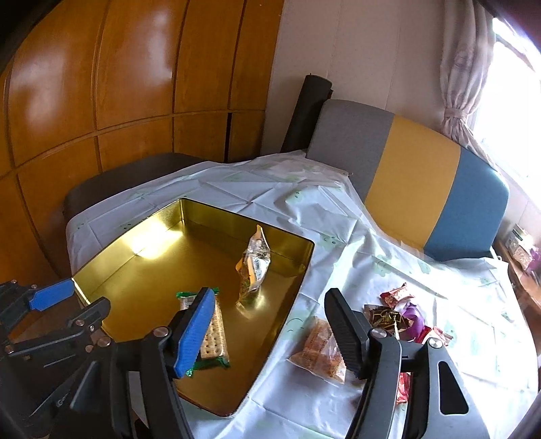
Is the surface at (x=220, y=348) nearer the camera than the dark roll is? Write 1 for yes and 0 for no.
1
Could you check if the tablecloth located at (x=372, y=263) is closer to the camera than 10 centimetres? Write 1 for yes and 0 for no.
0
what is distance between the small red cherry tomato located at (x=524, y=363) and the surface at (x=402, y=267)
not in view
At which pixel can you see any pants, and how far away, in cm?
not visible
Locate an orange-brown bag and estimate the distance from the camera (cm).
(x=318, y=351), 21.2 centimetres
Looking at this photo, what's the depth of the surface at (x=201, y=378)?
approximately 18.2 centimetres
Hey, which is nearer the camera, the surface at (x=198, y=260) or the orange snack bag located at (x=254, y=267)?
the orange snack bag located at (x=254, y=267)
